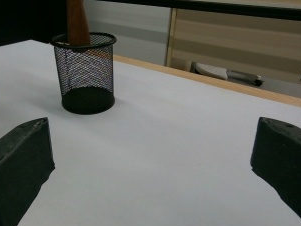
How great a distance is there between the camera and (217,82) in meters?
0.50

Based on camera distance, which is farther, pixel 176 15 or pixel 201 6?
pixel 176 15

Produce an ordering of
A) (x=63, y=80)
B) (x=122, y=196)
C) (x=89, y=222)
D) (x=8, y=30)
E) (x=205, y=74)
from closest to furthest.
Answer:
(x=89, y=222)
(x=122, y=196)
(x=63, y=80)
(x=8, y=30)
(x=205, y=74)

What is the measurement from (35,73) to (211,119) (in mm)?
349

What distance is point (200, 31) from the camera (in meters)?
1.39

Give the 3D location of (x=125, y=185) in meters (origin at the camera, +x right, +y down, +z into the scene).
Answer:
(-0.025, 0.071, 0.210)

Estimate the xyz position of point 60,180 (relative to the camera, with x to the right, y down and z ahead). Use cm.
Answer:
(-8.8, 6.6, 20.6)

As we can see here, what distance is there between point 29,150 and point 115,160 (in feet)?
0.56

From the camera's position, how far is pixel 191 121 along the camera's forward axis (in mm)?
320

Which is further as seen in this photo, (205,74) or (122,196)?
(205,74)

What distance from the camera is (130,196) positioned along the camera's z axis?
0.20 meters

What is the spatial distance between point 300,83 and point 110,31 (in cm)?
127.6

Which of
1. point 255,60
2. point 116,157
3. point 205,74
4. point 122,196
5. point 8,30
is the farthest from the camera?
point 205,74

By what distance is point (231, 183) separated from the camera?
22.6cm

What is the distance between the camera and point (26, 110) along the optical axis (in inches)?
12.00

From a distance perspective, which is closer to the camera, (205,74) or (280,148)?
(280,148)

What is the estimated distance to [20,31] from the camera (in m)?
1.06

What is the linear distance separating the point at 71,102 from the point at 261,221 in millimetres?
259

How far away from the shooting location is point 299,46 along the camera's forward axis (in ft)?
3.93

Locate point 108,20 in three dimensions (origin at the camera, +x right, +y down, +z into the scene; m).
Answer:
(-0.314, -0.689, 1.590)

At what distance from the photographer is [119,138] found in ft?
0.89

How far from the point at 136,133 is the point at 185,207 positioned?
0.12 meters

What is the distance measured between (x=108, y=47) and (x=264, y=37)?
4.020 feet
